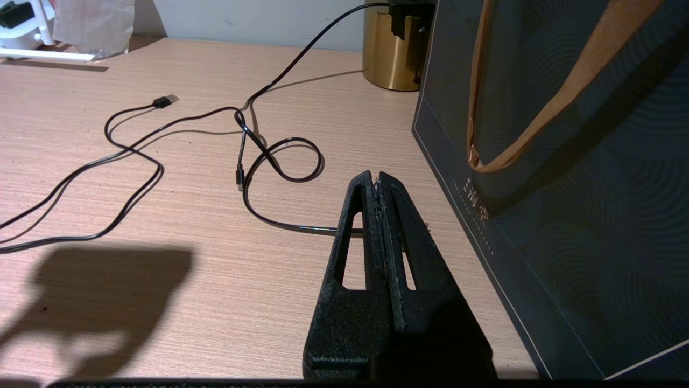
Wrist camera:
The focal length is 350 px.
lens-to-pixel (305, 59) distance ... 54.2 cm.
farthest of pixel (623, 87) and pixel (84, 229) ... Pixel (84, 229).
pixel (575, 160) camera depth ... 18.3 cm.
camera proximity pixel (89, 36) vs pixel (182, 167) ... Pixel (182, 167).
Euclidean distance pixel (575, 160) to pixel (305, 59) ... 44.8 cm.
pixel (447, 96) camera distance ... 31.2 cm.
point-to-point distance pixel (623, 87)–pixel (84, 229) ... 41.1 cm.
